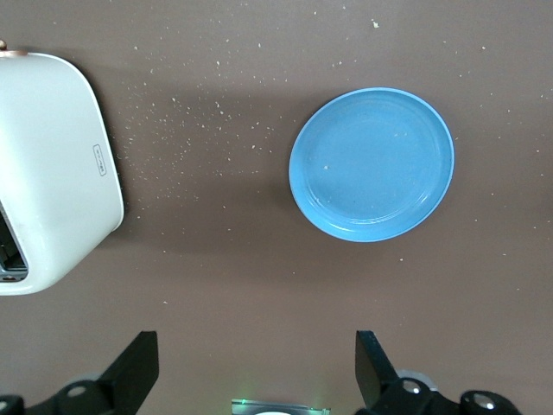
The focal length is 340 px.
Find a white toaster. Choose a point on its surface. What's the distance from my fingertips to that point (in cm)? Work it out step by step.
Where the fingertips would meet: pixel (258, 337), depth ≈ 16.4 cm
White toaster: pixel (52, 164), depth ≈ 32.0 cm
Forward = object depth − fingertip depth = 32.0 − 16.4 = 15.6 cm
Right of the fingertips ≈ -20.9 cm
Down from the fingertips ≈ -10.7 cm
Straight-line distance = √(forward² + right² + down²) = √(15.6² + (-20.9)² + (-10.7)²) = 28.2 cm
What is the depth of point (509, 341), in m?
0.55
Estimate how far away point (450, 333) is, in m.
0.55
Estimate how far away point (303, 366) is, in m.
0.60
